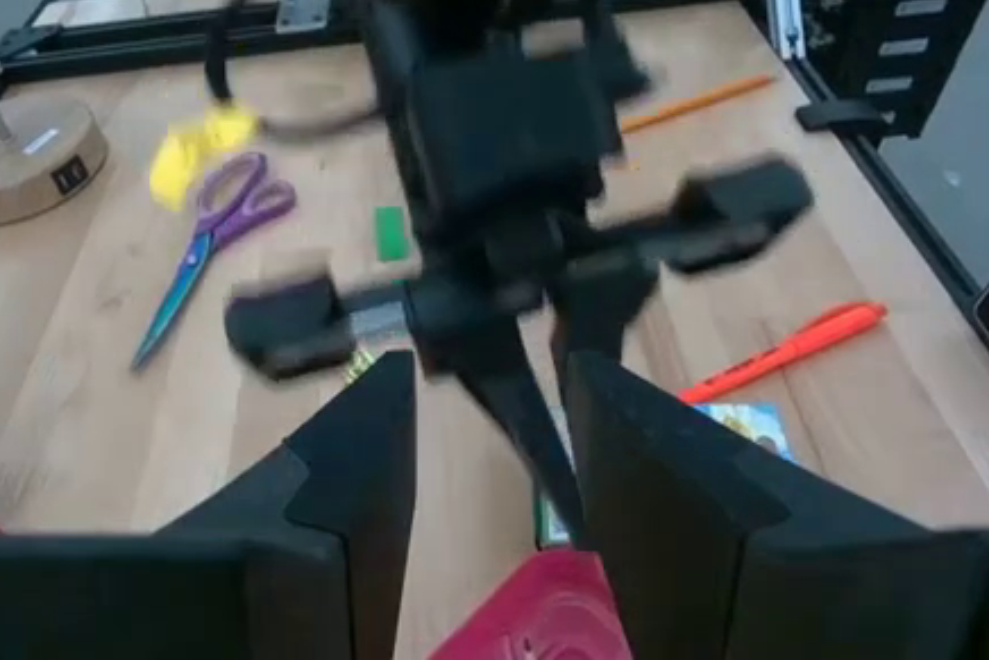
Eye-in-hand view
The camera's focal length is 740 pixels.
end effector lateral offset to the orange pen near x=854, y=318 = 22.6 centimeters to the right
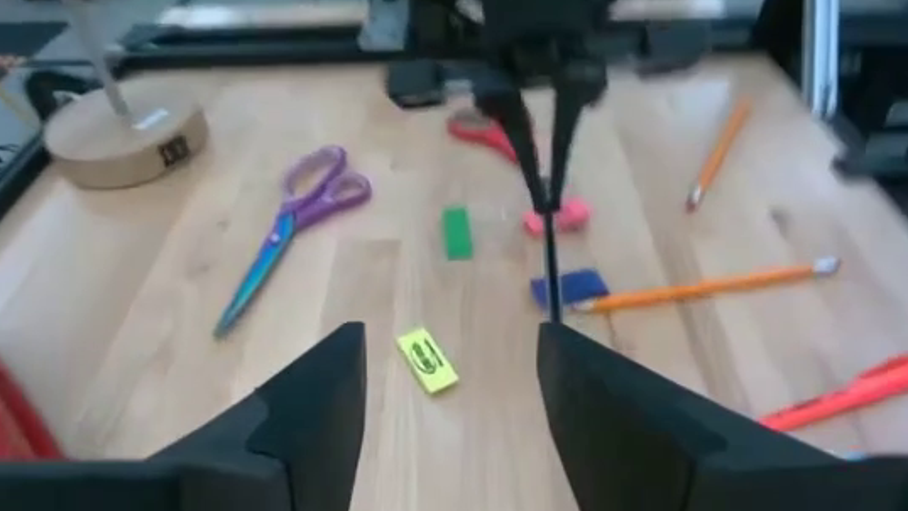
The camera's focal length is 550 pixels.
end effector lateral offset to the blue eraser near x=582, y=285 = 10.9 centimeters to the right
